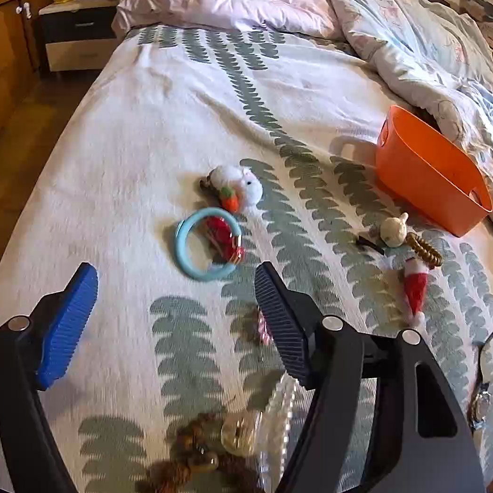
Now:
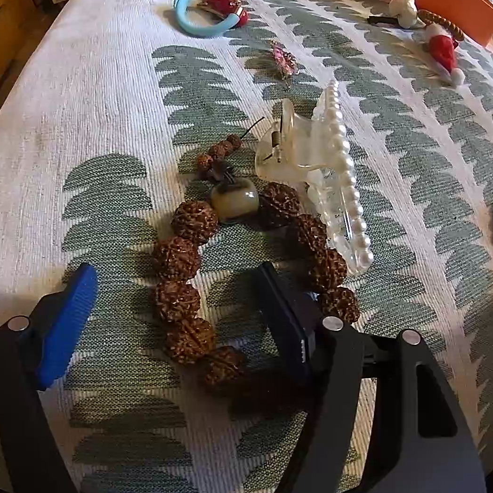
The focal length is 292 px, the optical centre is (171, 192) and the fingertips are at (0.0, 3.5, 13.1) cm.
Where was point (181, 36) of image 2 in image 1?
[178, 276]
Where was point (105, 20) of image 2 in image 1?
[105, 222]
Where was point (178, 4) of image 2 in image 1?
[180, 233]
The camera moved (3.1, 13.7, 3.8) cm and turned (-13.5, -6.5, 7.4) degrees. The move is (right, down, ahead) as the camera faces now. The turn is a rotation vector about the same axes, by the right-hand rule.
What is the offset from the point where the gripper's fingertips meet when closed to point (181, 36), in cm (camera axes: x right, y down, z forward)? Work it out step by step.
Same point in image 1: (178, 276)
Lens distortion: too large to triangulate
Depth ≈ 21.1 cm
Right of the camera ≈ 0.8 cm
Down from the camera ≈ -12.6 cm
From the fingertips = (right, down, depth) - fingertips = (0.8, -12.6, 21.1) - (0.0, 3.5, 13.1) = (0.8, -16.1, 8.0) cm
Is that point where the fingertips would close? no
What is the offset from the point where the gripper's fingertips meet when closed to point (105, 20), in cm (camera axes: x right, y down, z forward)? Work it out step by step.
Same point in image 1: (105, 222)
Lens distortion: too large to triangulate
Depth ≈ 24.3 cm
Right of the camera ≈ -6.4 cm
Down from the camera ≈ -16.7 cm
From the fingertips = (right, down, depth) - fingertips = (-6.4, -16.7, 24.3) - (0.0, 3.5, 13.1) = (-6.4, -20.2, 11.2) cm
Is that point where the fingertips would close? no
